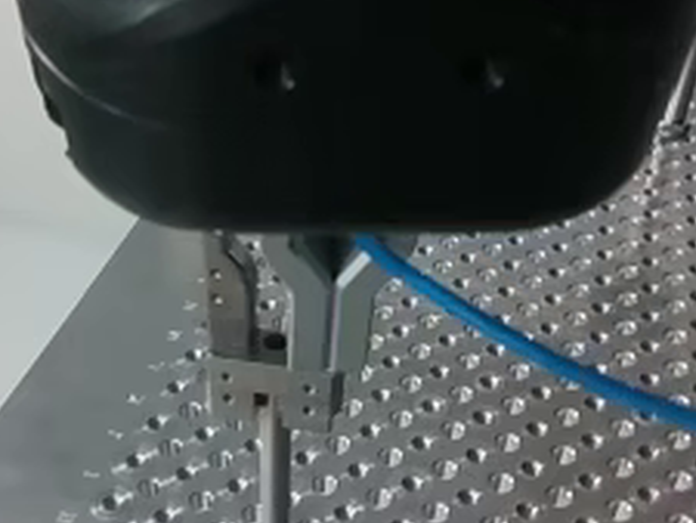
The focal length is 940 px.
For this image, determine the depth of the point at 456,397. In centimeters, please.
38.0
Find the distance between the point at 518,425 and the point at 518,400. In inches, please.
0.6
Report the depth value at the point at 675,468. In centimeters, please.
35.3
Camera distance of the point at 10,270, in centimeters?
149.9
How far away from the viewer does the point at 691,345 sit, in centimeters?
40.6
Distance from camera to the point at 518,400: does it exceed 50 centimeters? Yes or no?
no
